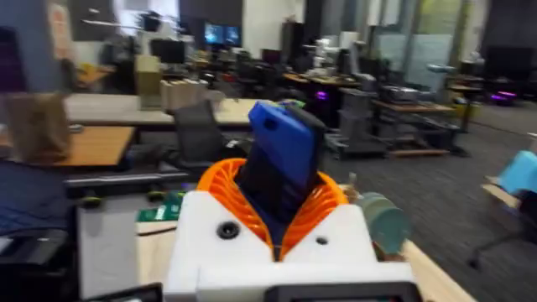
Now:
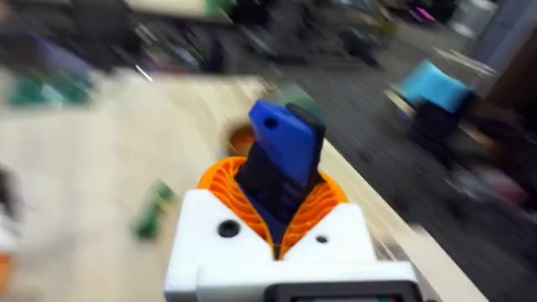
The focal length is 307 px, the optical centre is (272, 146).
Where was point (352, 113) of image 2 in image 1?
[443, 207]
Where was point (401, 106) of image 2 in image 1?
[503, 198]
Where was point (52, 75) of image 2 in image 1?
[168, 193]
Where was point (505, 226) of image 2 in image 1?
out of view
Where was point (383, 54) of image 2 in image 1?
[469, 140]
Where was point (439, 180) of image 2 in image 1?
out of view
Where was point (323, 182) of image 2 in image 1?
on the gripper
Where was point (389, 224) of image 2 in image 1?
out of view
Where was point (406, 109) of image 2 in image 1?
[509, 200]
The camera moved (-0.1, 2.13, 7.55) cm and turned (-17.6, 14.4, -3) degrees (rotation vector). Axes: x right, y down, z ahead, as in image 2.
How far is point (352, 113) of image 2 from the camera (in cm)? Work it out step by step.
Same point in image 1: (443, 207)
Lens distortion: small
With the camera's turn undone = (443, 207) rotated by (17.6, -14.4, 3) degrees = (350, 116)
Disparity in y = 116 - 113 = 3 px, too small to triangulate
Depth ≈ 328.3 cm
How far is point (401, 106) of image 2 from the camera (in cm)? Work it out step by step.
Same point in image 1: (503, 198)
Lens distortion: small
With the camera's turn undone = (503, 198) rotated by (17.6, -14.4, 3) degrees = (398, 110)
Disparity in y = 110 - 106 = 4 px, too small to triangulate
Depth ≈ 299.2 cm
